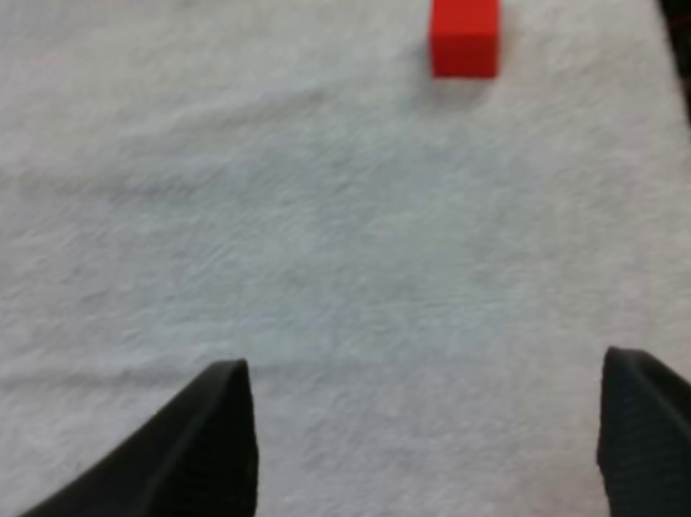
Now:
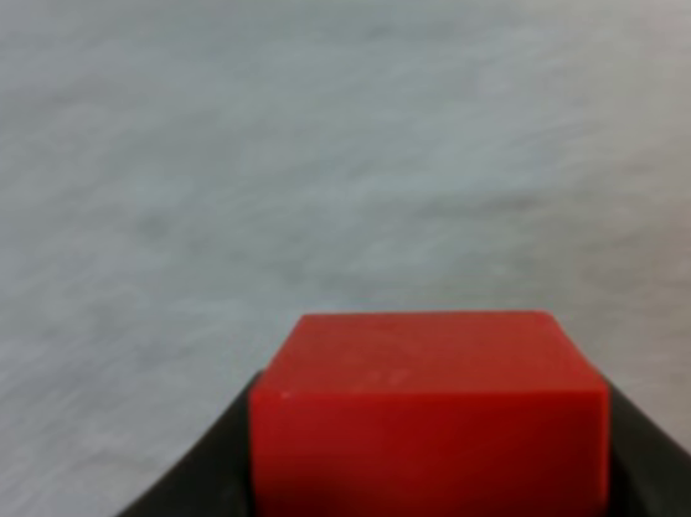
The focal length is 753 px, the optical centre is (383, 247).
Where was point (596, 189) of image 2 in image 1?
[373, 77]
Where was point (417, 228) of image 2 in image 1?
[227, 136]
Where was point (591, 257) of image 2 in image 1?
[377, 126]
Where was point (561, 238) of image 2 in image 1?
[350, 118]
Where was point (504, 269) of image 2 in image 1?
[305, 151]
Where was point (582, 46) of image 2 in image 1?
out of view
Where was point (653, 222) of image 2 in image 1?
[424, 91]
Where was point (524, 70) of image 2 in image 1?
[302, 9]
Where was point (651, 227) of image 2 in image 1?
[424, 95]
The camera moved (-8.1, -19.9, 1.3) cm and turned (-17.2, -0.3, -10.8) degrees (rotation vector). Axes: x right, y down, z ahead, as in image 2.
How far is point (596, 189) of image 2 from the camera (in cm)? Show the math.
In image 1: (373, 77)
Lens distortion: small
Without the rotation = (373, 77) rotated by (17.2, 0.3, 10.8) degrees = (435, -183)
Shift in y = -183 - 189 = -372 px
Pixels from centre = -183 - 247 = -430 px
Depth = (focal length * move down - pixels from centre * move ahead) / shift = (753 * (-19.9) - (-430) * 1.3) / (-372) = (-14984.7 - (-559)) / (-372) = -14425.7 / (-372) = 38.8 cm
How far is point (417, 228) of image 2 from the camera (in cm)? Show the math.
In image 1: (227, 136)
Lens distortion: small
Without the rotation = (227, 136) rotated by (17.2, 0.3, 10.8) degrees = (264, -143)
Shift in y = -143 - 228 = -371 px
Pixels from centre = -143 - 247 = -390 px
Depth = (focal length * move down - pixels from centre * move ahead) / shift = (753 * (-19.9) - (-390) * 1.3) / (-371) = (-14984.7 - (-507)) / (-371) = -14477.7 / (-371) = 39.0 cm
